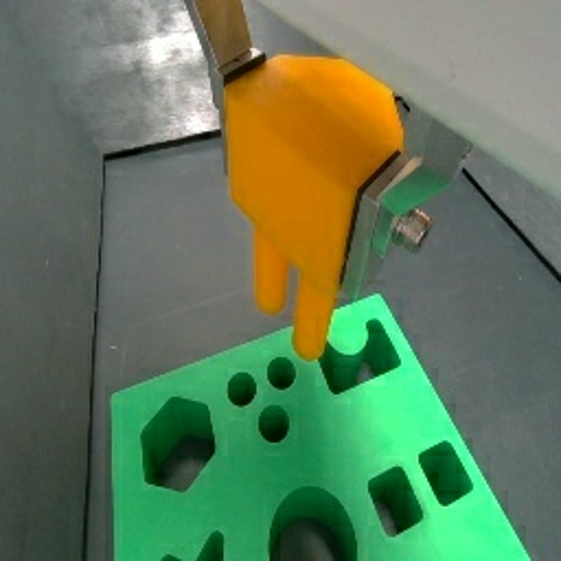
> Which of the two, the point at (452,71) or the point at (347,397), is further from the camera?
point at (347,397)
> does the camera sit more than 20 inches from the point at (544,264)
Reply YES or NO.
NO
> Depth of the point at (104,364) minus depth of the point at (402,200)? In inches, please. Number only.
8.5
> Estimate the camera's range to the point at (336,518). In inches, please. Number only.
9.1
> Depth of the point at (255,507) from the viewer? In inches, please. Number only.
8.4
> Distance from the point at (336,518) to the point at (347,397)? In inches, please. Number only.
2.4
